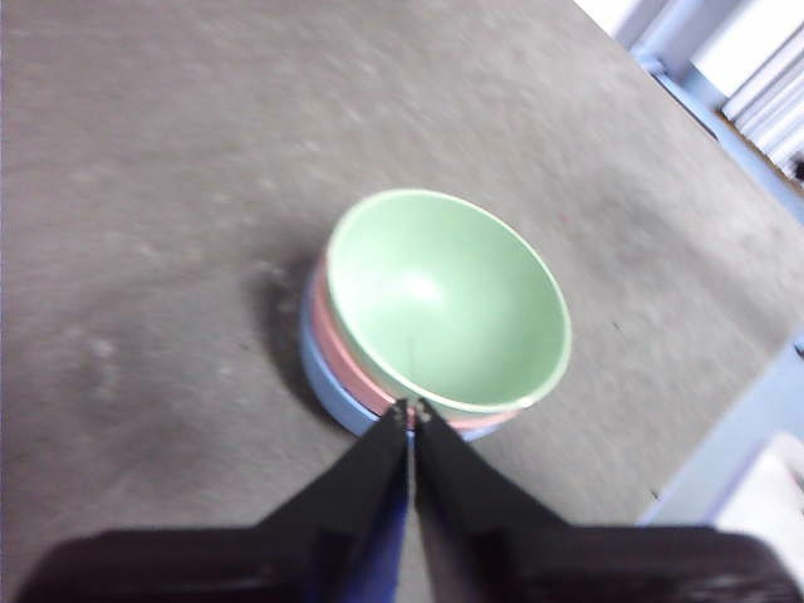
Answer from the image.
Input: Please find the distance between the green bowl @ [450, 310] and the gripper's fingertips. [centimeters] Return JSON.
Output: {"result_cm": 28.4}
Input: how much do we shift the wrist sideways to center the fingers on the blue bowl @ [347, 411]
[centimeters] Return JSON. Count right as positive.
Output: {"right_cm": -3.5}
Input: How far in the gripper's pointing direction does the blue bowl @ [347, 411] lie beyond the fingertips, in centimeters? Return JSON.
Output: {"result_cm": 15.7}
